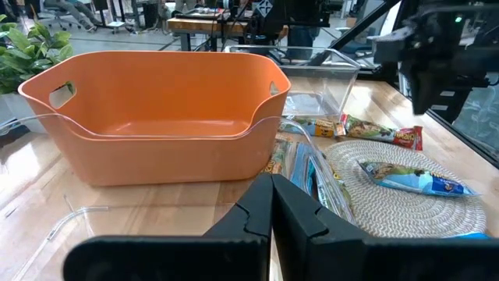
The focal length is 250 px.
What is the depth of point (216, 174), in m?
0.30
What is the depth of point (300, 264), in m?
0.07
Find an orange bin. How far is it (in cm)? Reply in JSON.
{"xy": [160, 121], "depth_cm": 44.1}
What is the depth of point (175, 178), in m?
0.30
